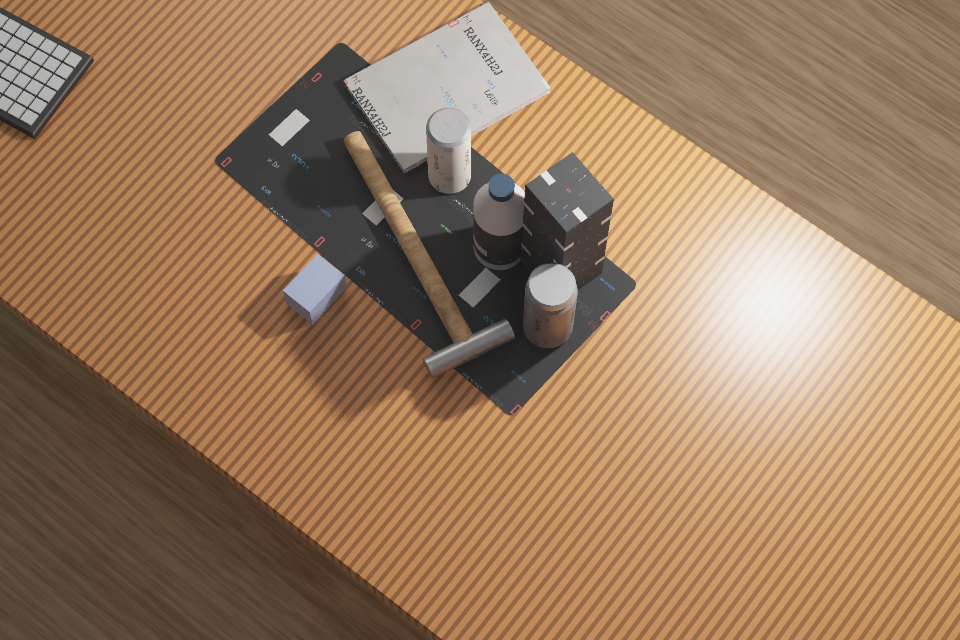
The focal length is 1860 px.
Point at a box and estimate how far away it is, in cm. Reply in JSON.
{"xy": [566, 220], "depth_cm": 205.5}
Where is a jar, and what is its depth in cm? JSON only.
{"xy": [549, 305], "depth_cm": 210.6}
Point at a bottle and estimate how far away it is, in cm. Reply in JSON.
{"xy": [498, 223], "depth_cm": 214.8}
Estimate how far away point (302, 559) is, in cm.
278.8
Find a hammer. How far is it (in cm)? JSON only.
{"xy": [426, 271], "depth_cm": 223.6}
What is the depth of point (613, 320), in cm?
224.2
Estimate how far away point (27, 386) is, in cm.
288.8
